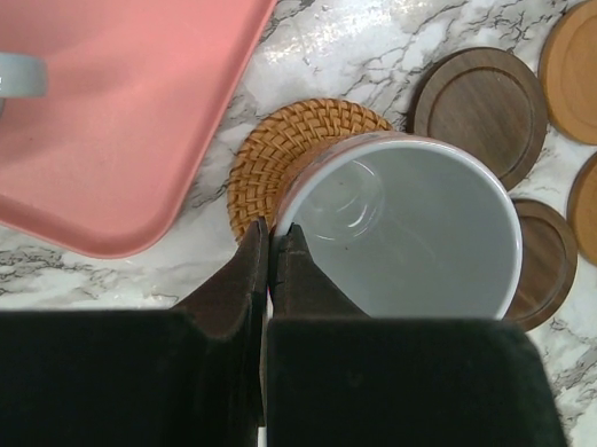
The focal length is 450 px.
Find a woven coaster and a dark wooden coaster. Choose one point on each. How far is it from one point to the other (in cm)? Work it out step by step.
Woven coaster: pixel (307, 123), depth ≈ 23.9 cm
Dark wooden coaster: pixel (480, 103), depth ≈ 25.8 cm
Gap across the image ≈ 10.1 cm
Depth gap = 25.8 − 23.9 = 1.9 cm
Total distance = √(gap across the image² + depth gap²) = √(10.1² + 1.9²) = 10.3 cm
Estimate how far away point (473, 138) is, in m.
0.261
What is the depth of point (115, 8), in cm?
21.2
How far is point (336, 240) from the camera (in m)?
0.220
